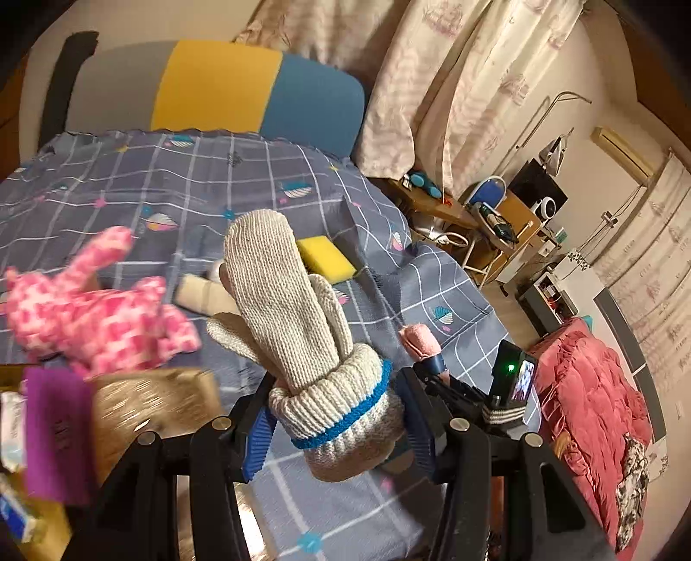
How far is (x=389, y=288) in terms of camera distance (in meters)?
0.507

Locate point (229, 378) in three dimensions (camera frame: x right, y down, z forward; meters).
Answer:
(-0.129, 0.091, 0.286)

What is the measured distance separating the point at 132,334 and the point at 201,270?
0.669ft

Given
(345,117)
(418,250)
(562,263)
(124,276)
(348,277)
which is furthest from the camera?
(562,263)

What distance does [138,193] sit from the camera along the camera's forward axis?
401mm

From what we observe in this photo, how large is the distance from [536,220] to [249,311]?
2313mm

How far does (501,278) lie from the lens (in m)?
2.103

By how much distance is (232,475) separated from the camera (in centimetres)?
5.8

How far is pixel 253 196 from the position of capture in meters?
0.561

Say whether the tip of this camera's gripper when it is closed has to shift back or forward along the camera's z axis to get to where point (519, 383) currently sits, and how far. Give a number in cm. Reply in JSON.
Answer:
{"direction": "forward", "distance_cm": 7.9}

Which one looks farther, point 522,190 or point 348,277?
point 522,190

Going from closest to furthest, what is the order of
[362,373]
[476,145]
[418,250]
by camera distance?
[362,373] → [418,250] → [476,145]

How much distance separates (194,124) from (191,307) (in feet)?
2.287

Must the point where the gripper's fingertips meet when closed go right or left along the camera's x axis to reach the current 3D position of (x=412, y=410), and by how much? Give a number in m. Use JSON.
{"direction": "right", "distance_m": 0.026}

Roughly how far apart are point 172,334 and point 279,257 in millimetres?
233

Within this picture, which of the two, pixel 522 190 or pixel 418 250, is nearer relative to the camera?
pixel 418 250

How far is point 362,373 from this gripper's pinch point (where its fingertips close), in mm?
40

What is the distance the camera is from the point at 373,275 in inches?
20.81

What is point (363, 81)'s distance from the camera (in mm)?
775

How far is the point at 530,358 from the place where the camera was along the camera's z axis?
0.229 metres

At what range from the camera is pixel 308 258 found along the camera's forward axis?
0.458 metres

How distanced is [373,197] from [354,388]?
74.8cm

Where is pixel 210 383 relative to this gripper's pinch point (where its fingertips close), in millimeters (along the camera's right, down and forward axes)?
(-103, 32, 58)

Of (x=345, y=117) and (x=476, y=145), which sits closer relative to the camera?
(x=345, y=117)

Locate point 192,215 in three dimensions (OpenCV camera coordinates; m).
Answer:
(-0.305, -0.177, 0.473)

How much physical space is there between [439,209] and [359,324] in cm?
81.3

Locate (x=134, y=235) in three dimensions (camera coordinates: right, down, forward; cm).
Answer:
(-36.5, -11.6, 36.0)
